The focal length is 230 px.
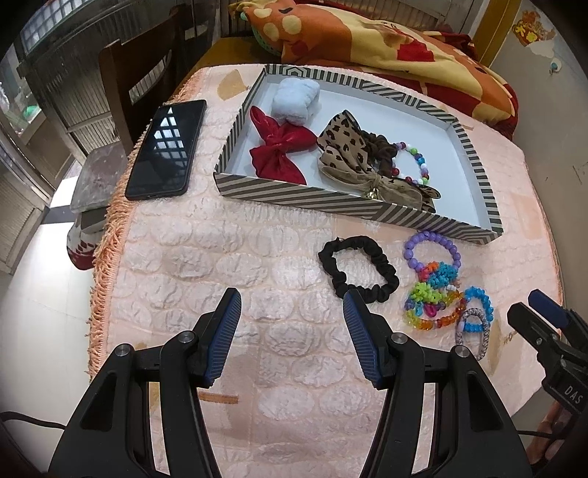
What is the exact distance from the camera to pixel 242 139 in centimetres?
22.4

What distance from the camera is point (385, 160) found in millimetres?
218

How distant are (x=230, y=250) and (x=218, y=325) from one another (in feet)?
0.35

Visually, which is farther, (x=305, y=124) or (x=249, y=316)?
(x=305, y=124)

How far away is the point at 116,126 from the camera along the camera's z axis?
27.4 cm

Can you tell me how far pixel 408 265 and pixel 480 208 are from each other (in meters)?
0.16

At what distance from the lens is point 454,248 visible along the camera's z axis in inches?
8.13

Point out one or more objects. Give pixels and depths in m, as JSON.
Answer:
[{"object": "leopard bow", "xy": [349, 154], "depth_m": 0.198}, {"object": "brown scrunchie", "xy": [382, 151], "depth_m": 0.214}]

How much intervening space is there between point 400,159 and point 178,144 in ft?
0.87

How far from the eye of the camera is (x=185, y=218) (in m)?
0.19

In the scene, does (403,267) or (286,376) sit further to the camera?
(403,267)

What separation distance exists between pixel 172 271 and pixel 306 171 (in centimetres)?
15.9

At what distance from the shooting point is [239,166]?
0.22 metres

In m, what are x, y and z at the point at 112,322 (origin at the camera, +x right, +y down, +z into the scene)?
(-0.161, 0.073, 0.147)

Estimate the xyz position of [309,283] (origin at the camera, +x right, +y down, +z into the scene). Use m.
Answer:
(0.015, 0.034, 0.182)

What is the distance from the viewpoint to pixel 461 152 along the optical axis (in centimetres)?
26.5

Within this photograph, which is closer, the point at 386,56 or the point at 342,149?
the point at 342,149

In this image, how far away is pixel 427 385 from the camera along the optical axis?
6.03 inches
